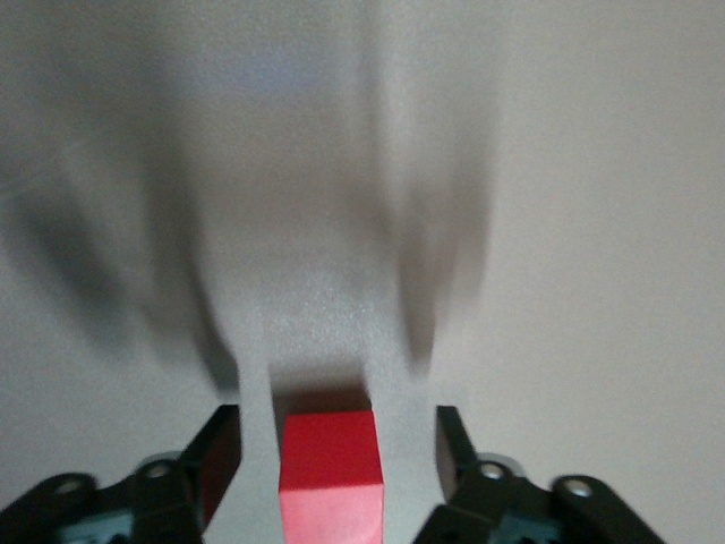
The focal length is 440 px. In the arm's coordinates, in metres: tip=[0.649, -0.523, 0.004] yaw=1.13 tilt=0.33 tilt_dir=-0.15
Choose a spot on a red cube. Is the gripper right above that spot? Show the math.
Red cube: pixel (331, 475)
Spot straight below the gripper: (338, 442)
Gap right in the image ≈ -0.003 m
Gap up in the image ≈ 0.015 m, ignoring height (the point only appears below the landing spot because of the viewpoint)
Image right, in the arm's axes = (cos(yaw), sin(yaw)) = (cos(1.13), sin(1.13)) = (0.427, 0.904)
Image up, in the arm's axes = (-sin(yaw), cos(yaw)) = (-0.904, 0.427)
Move = gap right × image right + gap up × image up = -0.003 × (0.427, 0.904) + 0.015 × (-0.904, 0.427) = (-0.015, 0.004) m
New position = tip + move = (0.649, -0.523) + (-0.015, 0.004) = (0.634, -0.519) m
Length of the move = √((-0.015)² + 0.004²) = 0.016 m
Lined up (within 0.02 m)? 0.016 < 0.02, so yes
